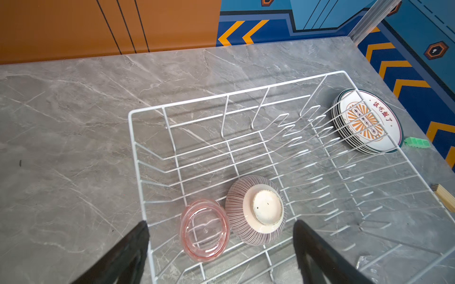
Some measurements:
Looking at the gripper, is the upside-down striped bowl at <256, 210> off to its left or its right?
=> right
if the hand moves 0.2 m straight ahead, does it still fall short of the upside-down striped bowl at <256, 210>
Yes or no?
=> no
